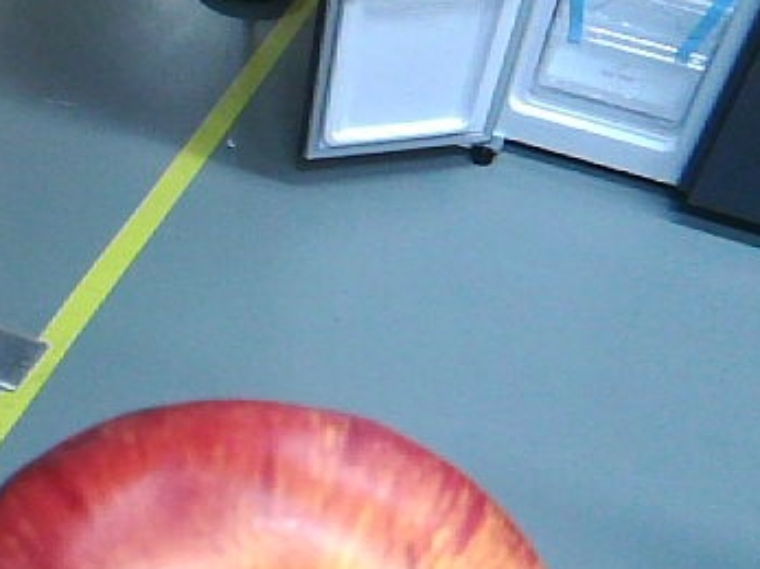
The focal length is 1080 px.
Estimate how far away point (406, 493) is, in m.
0.107
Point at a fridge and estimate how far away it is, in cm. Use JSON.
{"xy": [590, 53], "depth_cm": 207.6}
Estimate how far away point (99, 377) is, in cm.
173.9
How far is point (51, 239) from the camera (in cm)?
195.0
